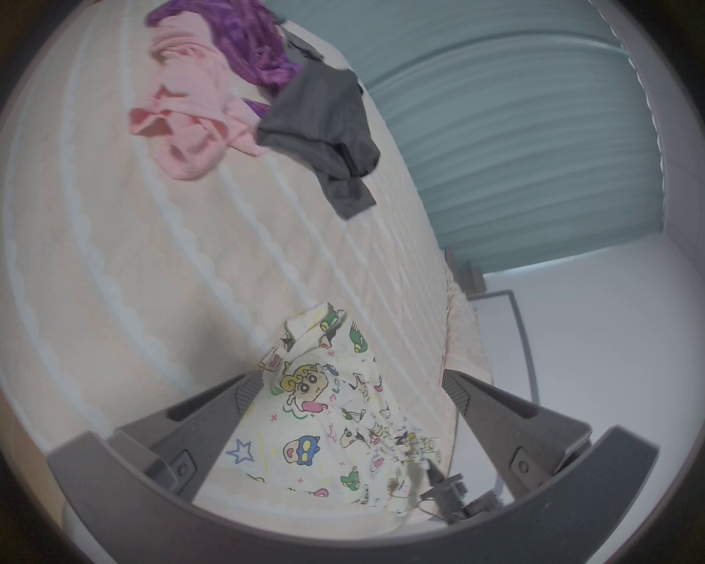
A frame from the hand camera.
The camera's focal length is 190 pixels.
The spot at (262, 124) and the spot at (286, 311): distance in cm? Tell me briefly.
Around 24.7 cm, point to point.
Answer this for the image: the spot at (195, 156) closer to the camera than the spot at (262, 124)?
Yes.
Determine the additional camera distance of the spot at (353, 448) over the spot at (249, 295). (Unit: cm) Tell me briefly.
The spot at (353, 448) is farther by 4.5 cm.
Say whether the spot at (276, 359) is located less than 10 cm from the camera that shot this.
No.
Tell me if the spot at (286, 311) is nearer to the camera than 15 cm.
No.
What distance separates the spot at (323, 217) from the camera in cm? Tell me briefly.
Estimated at 29.3 cm.
